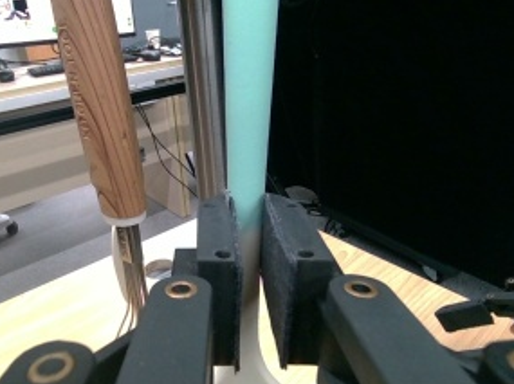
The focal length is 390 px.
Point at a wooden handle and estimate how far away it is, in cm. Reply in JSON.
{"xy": [85, 17], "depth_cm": 11.7}
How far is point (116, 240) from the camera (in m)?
0.161
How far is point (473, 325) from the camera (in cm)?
34.7
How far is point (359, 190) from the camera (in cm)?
149.2
